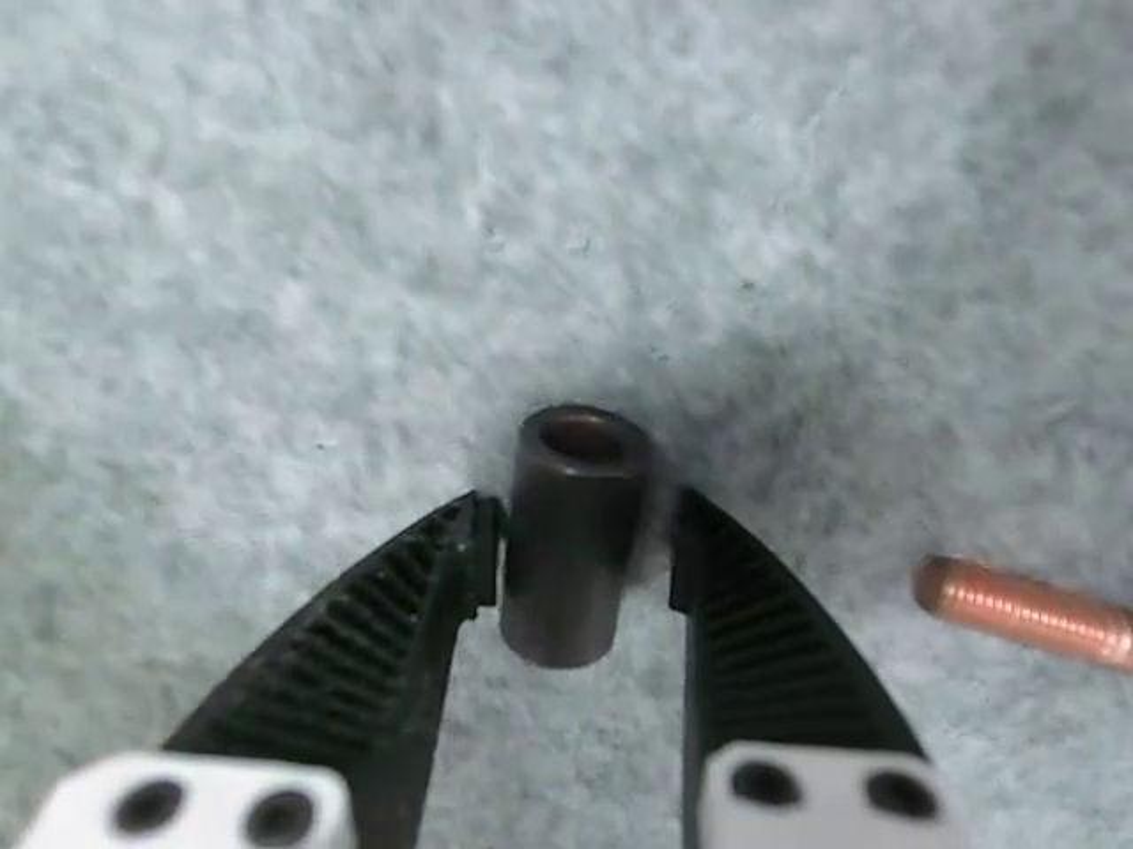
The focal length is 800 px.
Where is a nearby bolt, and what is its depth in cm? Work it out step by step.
Location: (1024, 609)
Edge pixels: (1017, 643), (1036, 580)
Size in the image = sqrt((1036 - 1017)^2 + (643 - 580)^2) = 66 px
True size ≈ 1.0 cm
Distance from the camera = focal length * true size / size in the image = 800 * 1.0 / 66 = 12.1 cm
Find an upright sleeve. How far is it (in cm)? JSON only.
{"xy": [570, 531], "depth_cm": 11.6}
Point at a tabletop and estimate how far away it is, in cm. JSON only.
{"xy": [266, 213], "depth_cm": 11.0}
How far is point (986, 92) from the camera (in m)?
0.098
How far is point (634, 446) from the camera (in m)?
0.120
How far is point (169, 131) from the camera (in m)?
0.106
